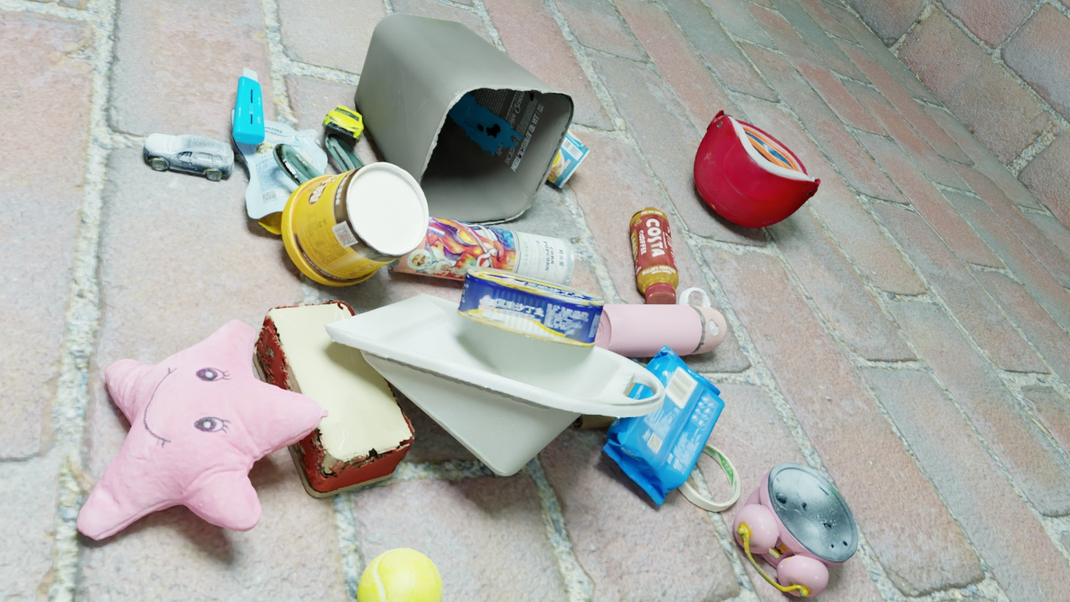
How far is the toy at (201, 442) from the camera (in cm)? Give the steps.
Edge pixels: (78, 528), (324, 412)
True size ≈ 21.4 cm
Size in pixels = √((324 − 78)² + (528 − 412)²) = 272 px
Focal length ≈ 770 px
Depth = focal length × true size / size in pixels = 770 × 21.4 / 272 = 60.6 cm
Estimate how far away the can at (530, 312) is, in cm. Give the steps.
Edge pixels: (463, 288), (599, 323)
True size ≈ 14.5 cm
Size in pixels = √((599 − 463)² + (323 − 288)²) = 140 px
Depth = focal length × true size / size in pixels = 770 × 14.5 / 140 = 79.8 cm
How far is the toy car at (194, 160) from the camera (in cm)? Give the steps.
Edge pixels: (143, 147), (234, 163)
True size ≈ 9.9 cm
Size in pixels = √((234 − 143)² + (163 − 147)²) = 92 px
Depth = focal length × true size / size in pixels = 770 × 9.9 / 92 = 82.9 cm
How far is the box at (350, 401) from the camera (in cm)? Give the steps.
Edge pixels: (295, 305), (366, 486)
True size ≈ 17.1 cm
Size in pixels = √((366 − 295)² + (486 − 305)²) = 194 px
Depth = focal length × true size / size in pixels = 770 × 17.1 / 194 = 67.9 cm
